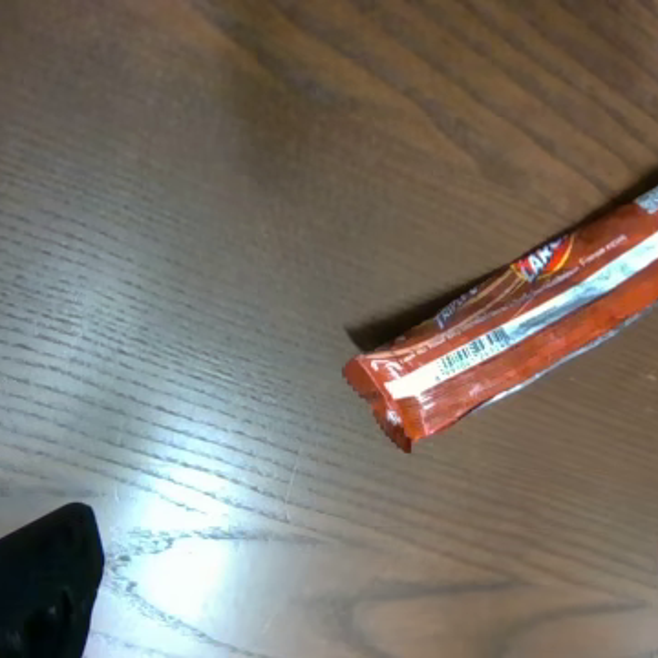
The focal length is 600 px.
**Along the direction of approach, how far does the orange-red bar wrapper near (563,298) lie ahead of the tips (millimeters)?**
154 millimeters

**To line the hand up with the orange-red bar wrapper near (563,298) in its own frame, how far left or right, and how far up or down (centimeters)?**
7.6 centimeters to the right, then 2.4 centimeters down

